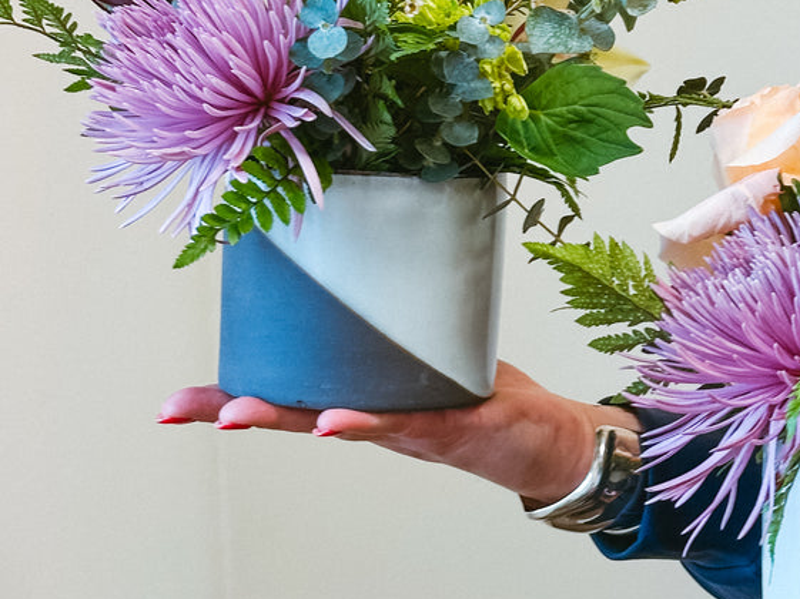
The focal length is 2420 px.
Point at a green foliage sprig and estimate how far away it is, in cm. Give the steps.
Pixel: (254, 200)
Edge pixels: (174, 260), (320, 157)
Apparent size = √((320 − 174)² + (260 − 157)²) = 179 px
Physical size ≈ 6.9 cm
Distance from the camera = focal length × physical size ÷ apparent size = 2420 × 6.9 ÷ 179 = 93.3 cm
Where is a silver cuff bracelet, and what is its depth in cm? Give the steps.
Pixel: (598, 487)
Edge pixels: (562, 531), (635, 431)
Apparent size = √((635 − 562)² + (531 − 431)²) = 124 px
Physical size ≈ 6.1 cm
Distance from the camera = focal length × physical size ÷ apparent size = 2420 × 6.1 ÷ 124 = 119.0 cm
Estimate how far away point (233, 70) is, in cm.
92.2
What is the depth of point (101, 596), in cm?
159.7
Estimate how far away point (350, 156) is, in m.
0.990
